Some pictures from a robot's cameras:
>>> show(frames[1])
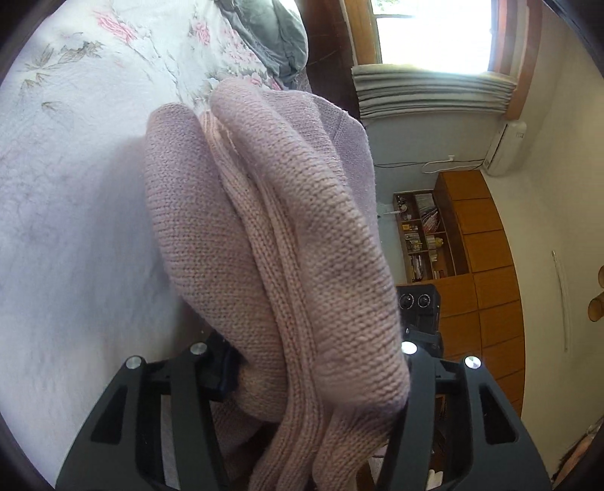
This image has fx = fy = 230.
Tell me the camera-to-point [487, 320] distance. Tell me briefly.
Measured from the camera, point [487, 320] is 5.4 feet away.
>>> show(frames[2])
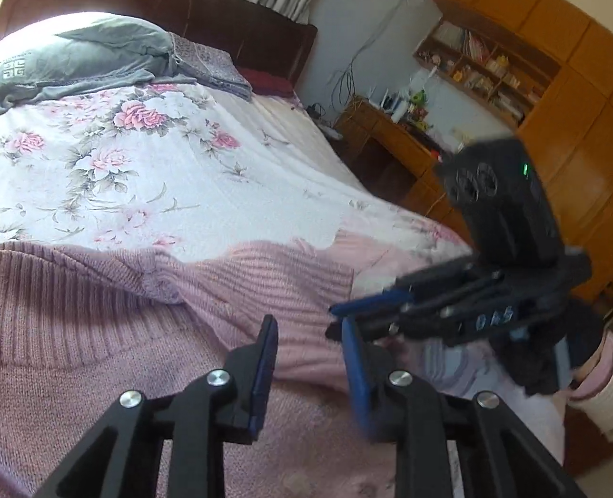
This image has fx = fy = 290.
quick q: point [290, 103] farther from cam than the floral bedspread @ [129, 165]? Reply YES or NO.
YES
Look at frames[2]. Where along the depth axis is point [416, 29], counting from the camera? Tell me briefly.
Point [416, 29] lies at roughly 6.2 feet from the camera.
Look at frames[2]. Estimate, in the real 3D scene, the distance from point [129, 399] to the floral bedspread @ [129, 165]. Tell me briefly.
A string stretched from point [129, 399] to the floral bedspread @ [129, 165] would measure 1.9 feet.
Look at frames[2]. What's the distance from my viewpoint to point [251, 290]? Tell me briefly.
In camera coordinates, point [251, 290] has a depth of 0.6 feet.
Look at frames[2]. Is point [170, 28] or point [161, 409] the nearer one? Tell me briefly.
Between point [170, 28] and point [161, 409], the one that comes first in depth is point [161, 409].
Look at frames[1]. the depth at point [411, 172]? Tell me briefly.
From where the picture was taken, point [411, 172] is about 7.9 feet away.
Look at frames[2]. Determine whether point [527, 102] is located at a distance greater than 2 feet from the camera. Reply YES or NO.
YES
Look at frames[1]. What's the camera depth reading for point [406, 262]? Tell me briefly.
Point [406, 262] is at a depth of 8.5 feet.
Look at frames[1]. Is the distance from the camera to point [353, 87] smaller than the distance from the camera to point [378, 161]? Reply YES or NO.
YES
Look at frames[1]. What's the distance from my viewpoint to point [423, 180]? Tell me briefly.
Relative to the camera, point [423, 180] sits at a depth of 8.3 feet.
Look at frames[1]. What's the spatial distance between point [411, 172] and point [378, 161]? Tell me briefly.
In the real scene, point [411, 172] and point [378, 161] are separated by 1.6 feet, point to point.
